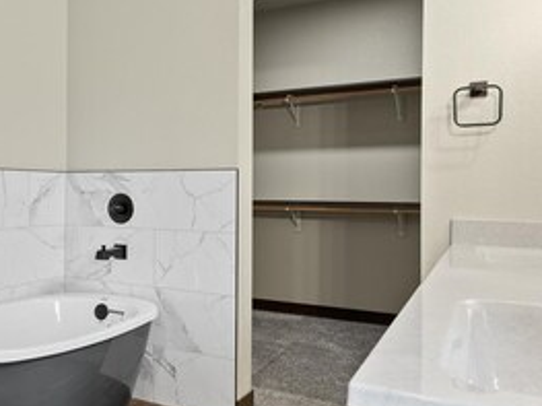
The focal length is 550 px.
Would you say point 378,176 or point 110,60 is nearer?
point 110,60

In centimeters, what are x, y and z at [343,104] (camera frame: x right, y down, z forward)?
(48, -76, 450)

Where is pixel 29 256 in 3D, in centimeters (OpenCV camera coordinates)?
(-121, 27, 255)

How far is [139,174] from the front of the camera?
8.78 ft

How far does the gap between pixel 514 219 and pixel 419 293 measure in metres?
1.04

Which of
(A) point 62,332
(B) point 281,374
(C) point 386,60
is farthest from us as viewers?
(C) point 386,60

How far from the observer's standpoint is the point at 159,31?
2.67 meters

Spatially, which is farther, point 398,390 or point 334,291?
point 334,291

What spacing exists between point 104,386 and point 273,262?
275 centimetres

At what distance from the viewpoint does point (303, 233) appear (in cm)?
464

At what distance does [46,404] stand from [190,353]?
37.1 inches

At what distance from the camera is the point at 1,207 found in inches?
93.4

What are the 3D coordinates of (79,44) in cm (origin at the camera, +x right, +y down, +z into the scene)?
(-103, -86, 280)

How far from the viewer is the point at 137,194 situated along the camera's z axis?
2678 millimetres

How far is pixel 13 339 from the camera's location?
2.25 metres

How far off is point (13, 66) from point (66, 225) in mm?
887

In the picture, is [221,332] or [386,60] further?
[386,60]

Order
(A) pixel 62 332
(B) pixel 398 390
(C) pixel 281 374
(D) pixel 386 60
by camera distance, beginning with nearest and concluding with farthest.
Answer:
(B) pixel 398 390 → (A) pixel 62 332 → (C) pixel 281 374 → (D) pixel 386 60

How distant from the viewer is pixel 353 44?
4339 mm

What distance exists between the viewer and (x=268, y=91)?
4.50m

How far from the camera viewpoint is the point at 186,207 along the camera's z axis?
8.52ft

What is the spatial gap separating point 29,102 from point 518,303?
88.7 inches

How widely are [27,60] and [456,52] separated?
1.88m
